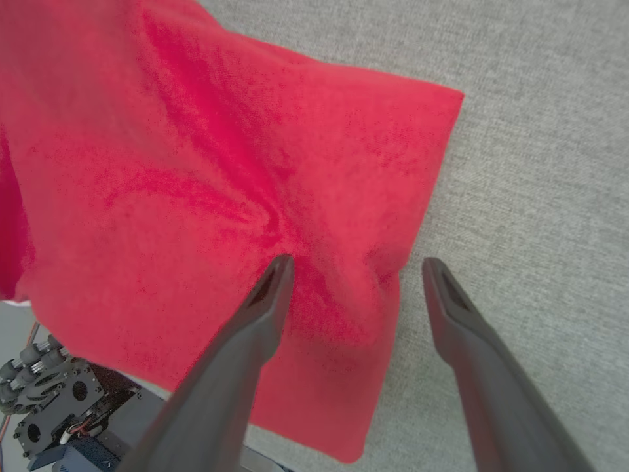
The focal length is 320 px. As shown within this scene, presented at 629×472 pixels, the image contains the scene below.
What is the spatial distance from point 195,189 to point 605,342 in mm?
162

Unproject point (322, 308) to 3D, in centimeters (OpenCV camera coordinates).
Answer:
(0.3, 2.7, 11.9)

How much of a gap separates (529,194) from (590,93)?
0.042 metres

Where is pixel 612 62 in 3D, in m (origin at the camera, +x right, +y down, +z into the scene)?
(0.106, -0.062, 0.102)

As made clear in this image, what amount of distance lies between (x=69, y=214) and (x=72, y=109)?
42mm

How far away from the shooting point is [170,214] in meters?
0.127

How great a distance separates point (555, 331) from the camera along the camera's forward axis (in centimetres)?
11.0

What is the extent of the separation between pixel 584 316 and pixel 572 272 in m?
0.017

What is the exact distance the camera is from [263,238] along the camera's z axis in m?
0.123

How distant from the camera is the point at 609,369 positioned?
10.5 centimetres

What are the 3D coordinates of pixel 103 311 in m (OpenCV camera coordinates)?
(-0.086, 0.031, 0.138)

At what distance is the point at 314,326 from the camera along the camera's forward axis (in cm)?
12.0

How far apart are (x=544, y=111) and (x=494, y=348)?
0.302ft

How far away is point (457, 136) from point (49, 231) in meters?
0.172

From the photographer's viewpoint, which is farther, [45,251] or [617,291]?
[45,251]

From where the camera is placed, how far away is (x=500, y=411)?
2.29 inches

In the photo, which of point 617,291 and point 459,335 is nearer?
point 459,335

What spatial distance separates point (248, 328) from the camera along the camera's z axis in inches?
3.07

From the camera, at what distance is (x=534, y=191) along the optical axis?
11.0 cm

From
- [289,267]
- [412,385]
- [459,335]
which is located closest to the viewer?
[459,335]

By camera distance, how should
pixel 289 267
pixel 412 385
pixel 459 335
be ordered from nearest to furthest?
pixel 459 335
pixel 289 267
pixel 412 385

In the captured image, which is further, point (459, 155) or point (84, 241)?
point (84, 241)

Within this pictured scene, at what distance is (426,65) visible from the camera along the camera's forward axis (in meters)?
0.120
